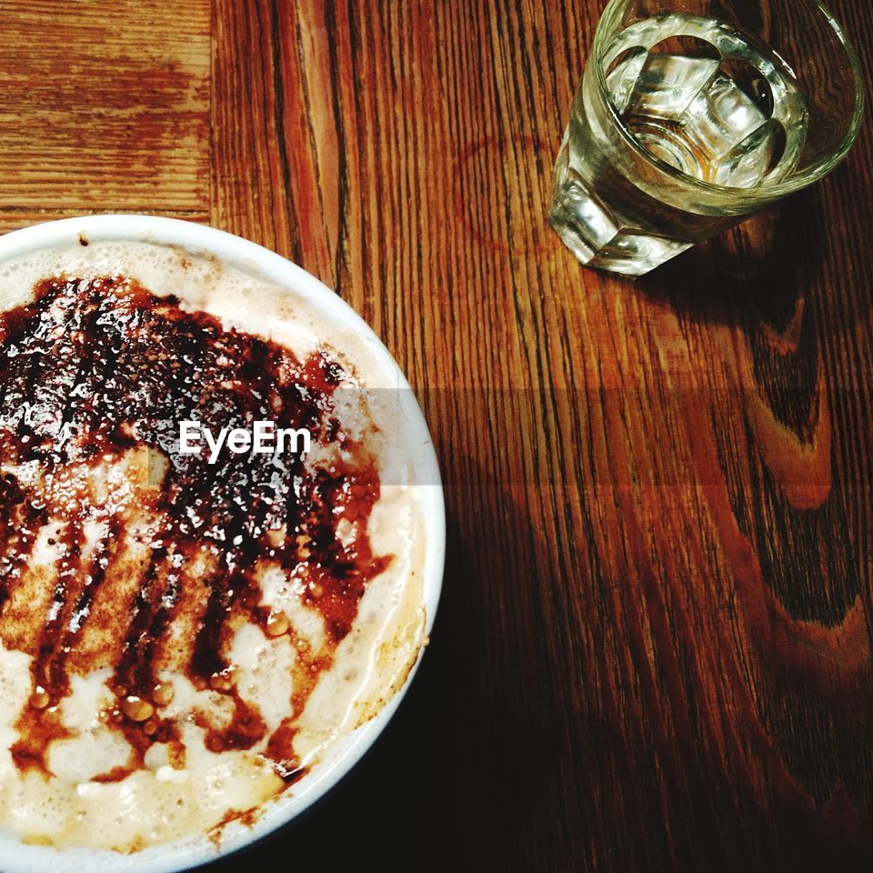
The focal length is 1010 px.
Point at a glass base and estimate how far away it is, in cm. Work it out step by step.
Location: (604, 231)
Endpoints: (554, 196), (657, 265)
Size in the image = sqrt((657 - 554)^2 + (265 - 196)^2) = 124 px
True size ≈ 2.5 cm
Depth = focal length * true size / size in the image = 1010 * 2.5 / 124 = 20.4 cm
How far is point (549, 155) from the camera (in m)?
0.216
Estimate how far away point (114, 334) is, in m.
0.170
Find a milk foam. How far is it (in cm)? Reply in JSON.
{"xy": [2, 670], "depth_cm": 16.1}
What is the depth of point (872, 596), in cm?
20.5
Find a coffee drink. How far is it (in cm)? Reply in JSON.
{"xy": [110, 549], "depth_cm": 16.3}
